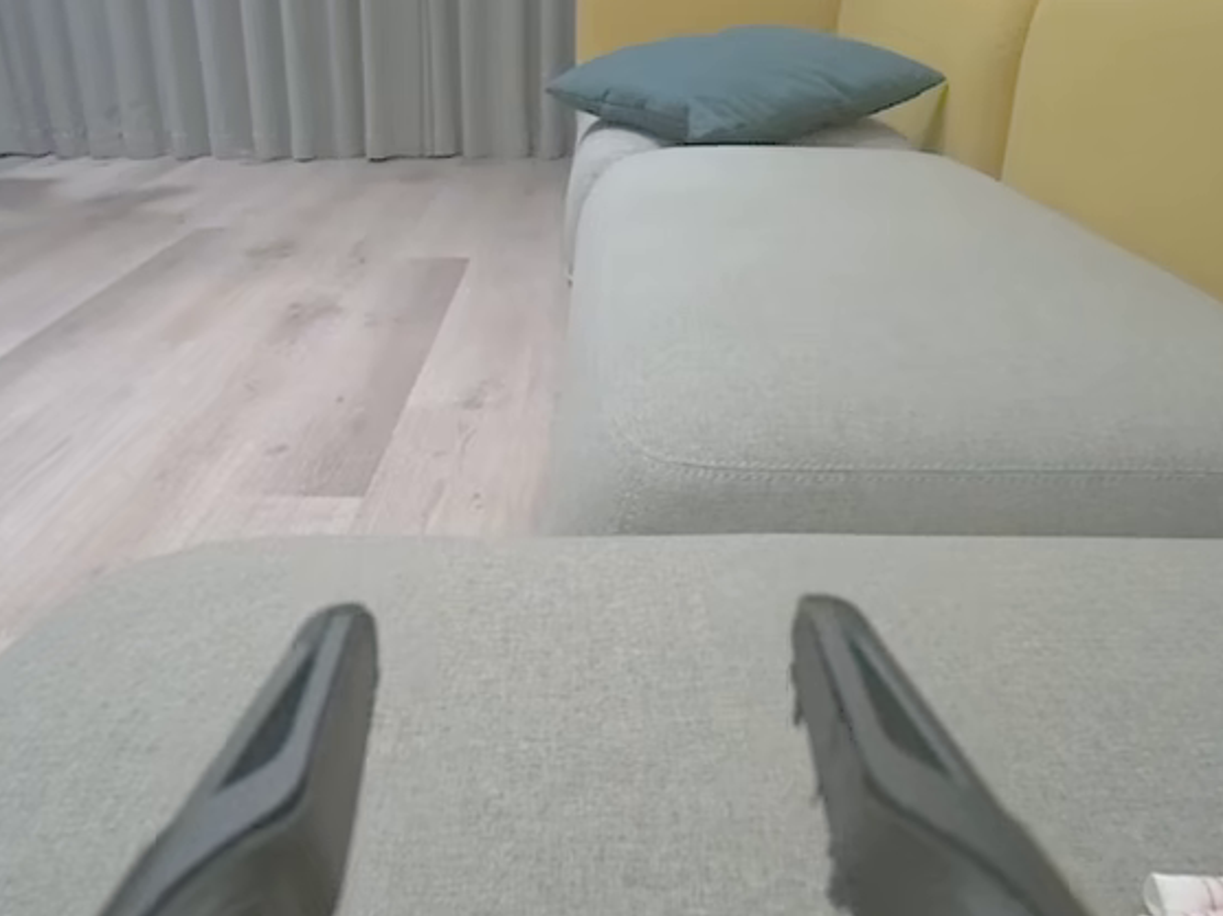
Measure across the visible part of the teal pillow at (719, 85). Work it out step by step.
Actual size ≈ 64.9 cm
Opposite edges: (547, 92), (940, 78)
Size in pixels = √((940 − 547)² + (92 − 78)²) = 393 px
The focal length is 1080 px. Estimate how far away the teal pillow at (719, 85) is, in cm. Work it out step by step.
Depth = focal length × actual size / size in pixels = 1080 × 64.9 / 393 = 178.4 cm
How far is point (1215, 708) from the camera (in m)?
0.35
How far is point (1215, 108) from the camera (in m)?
1.01
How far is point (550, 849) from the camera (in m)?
0.30
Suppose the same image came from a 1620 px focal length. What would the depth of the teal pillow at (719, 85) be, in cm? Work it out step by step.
Depth = focal length × actual size / size in pixels = 1620 × 64.9 / 393 = 267.5 cm
